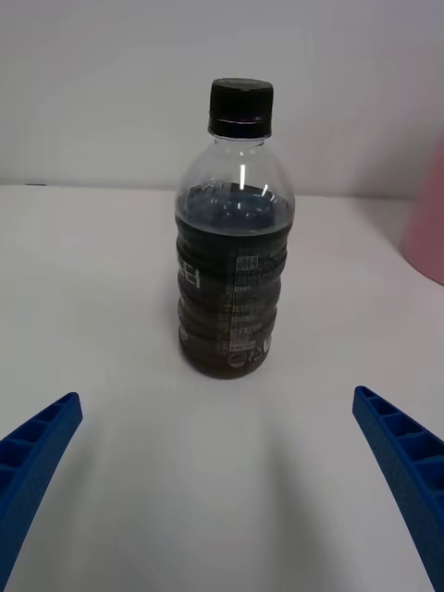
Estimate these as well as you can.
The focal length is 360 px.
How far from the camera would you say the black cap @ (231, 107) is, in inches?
It's about 6.6 in away.

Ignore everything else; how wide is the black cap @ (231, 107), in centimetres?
2.9 cm or so.

